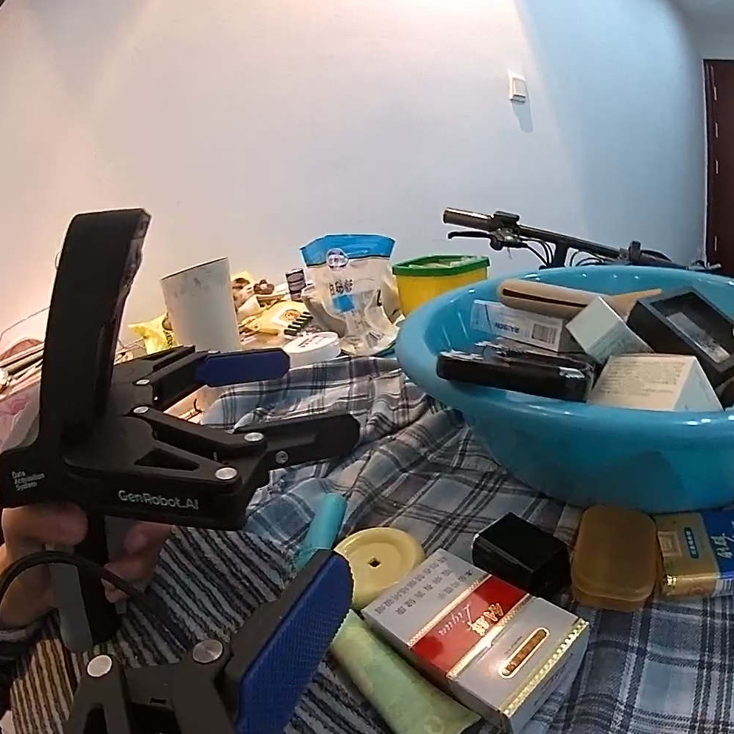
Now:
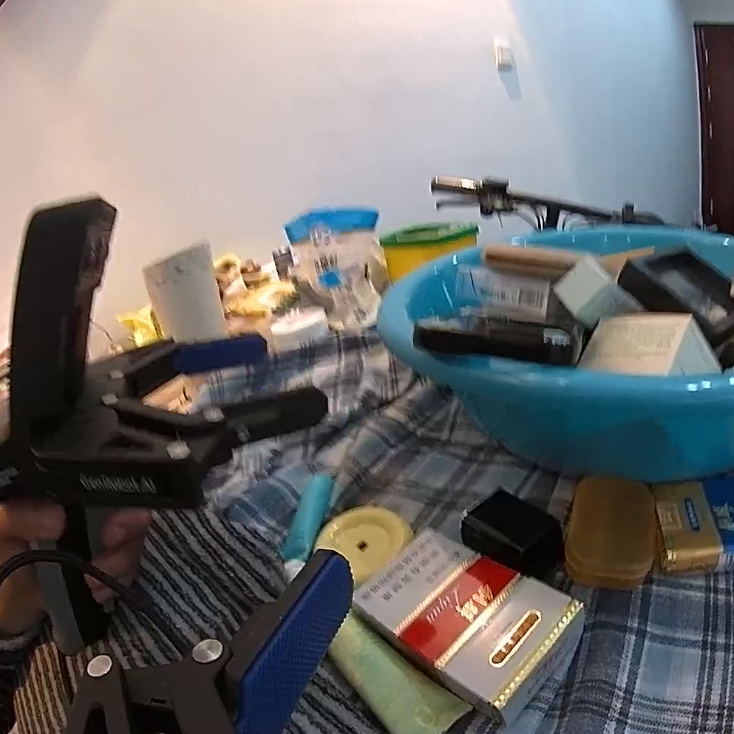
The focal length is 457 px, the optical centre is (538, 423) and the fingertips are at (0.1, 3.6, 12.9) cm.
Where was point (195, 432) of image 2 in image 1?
[237, 453]
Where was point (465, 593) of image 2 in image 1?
[477, 610]
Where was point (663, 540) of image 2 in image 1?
[664, 566]
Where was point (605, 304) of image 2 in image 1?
[615, 343]
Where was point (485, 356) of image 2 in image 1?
[503, 388]
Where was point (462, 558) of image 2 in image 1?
[473, 577]
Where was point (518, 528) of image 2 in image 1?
[527, 551]
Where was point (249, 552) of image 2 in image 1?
[264, 563]
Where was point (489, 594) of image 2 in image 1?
[500, 611]
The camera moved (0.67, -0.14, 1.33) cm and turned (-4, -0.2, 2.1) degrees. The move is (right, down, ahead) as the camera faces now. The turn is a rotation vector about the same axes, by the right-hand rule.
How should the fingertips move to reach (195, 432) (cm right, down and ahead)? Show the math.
In image 1: (237, 453)
Lens distortion: too large to triangulate
Depth ≈ 12.0 cm
Right of the camera ≈ -11.4 cm
Down from the camera ≈ 0.3 cm
Offset = (right, down, depth) − fingertips = (-11.4, 0.3, 12.0) − (0.1, 3.6, 12.9) = (-11.5, -3.3, -0.9) cm
Would closing now pinch that exact spot? no
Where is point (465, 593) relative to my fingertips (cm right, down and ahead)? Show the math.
In image 1: (477, 610)
Lens distortion: small
Corrected for the turn = (477, 610) rotated by (4, 0.2, -2.1) degrees = (486, 576)
Shift in x = 486 − 465 = 21 px
Pixels from centre = 486 − 538 = -52 px
Depth = (focal length × move right − pixels from centre × move ahead) ÷ shift = (457 × 0.67 − (-52) × 1.33) ÷ 21 = (306.19 − (-69.16)) ÷ 21 = 375.35 ÷ 21 = 17.9 cm
Right of the camera ≈ -3.0 cm
Down from the camera ≈ 7.1 cm
Offset = (right, down, depth) − fingertips = (-3.0, 7.1, 17.9) − (0.1, 3.6, 12.9) = (-3.1, 3.5, 5.0) cm
Would closing now pinch that exact spot? no
